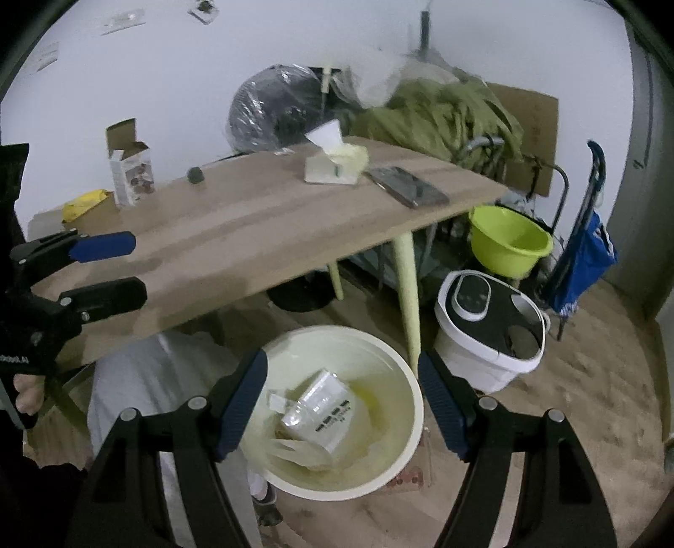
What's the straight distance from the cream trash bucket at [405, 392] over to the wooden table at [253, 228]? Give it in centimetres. 28.9
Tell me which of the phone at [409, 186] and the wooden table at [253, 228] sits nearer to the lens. wooden table
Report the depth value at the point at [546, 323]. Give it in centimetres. 88.8
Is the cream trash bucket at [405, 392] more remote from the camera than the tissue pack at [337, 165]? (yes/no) No
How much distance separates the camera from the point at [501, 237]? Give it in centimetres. 104.3
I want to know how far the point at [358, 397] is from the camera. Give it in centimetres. 38.3
